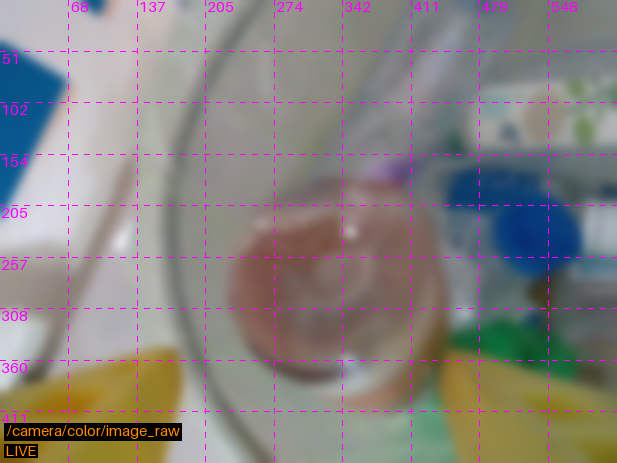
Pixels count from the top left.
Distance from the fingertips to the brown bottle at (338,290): 2.0 cm.
